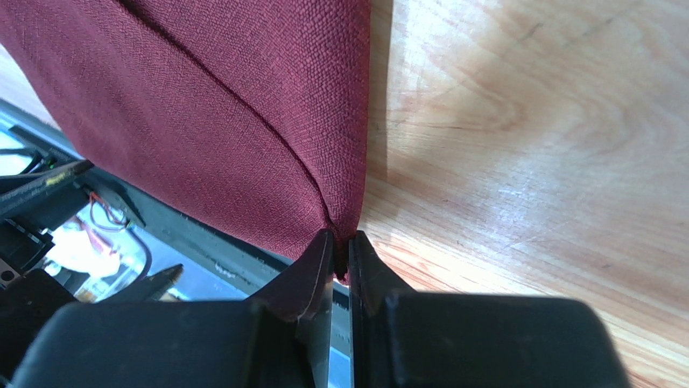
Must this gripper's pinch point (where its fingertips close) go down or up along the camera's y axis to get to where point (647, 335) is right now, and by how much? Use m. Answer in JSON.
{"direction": "down", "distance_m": 0.032}

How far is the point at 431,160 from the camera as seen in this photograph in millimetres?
113

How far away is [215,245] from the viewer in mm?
325

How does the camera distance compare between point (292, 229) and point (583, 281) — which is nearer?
point (583, 281)

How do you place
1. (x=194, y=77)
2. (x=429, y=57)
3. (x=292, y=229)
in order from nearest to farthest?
(x=429, y=57)
(x=194, y=77)
(x=292, y=229)

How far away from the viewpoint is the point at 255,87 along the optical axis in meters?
0.132

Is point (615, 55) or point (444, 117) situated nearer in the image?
point (615, 55)

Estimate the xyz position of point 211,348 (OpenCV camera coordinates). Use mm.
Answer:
(-12, 14, 31)

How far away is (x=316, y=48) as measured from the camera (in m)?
0.103

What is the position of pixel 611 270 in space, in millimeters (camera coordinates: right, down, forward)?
(84, 24, 107)

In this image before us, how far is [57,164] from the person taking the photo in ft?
1.328

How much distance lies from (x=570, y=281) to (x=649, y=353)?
0.043 m

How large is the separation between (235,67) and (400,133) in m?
0.068

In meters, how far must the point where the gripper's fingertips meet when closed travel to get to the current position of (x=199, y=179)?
0.091

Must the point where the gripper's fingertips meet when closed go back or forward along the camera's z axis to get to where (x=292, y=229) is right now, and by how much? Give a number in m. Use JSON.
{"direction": "forward", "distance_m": 0.019}

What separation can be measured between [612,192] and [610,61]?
36 millimetres

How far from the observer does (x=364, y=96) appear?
107 millimetres

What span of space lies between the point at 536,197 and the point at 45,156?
51.0 cm

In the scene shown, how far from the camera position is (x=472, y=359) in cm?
3.0

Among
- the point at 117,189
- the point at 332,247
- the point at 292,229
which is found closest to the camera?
the point at 332,247

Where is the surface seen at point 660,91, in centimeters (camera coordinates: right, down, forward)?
(6.4, -2.0, 6.9)

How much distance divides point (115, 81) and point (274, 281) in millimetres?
160

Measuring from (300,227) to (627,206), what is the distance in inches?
4.73

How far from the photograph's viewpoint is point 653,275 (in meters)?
0.100

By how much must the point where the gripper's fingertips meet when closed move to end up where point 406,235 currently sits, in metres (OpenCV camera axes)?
(0.030, 0.001, 0.002)

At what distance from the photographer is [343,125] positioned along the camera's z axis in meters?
0.118

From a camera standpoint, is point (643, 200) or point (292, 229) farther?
point (292, 229)
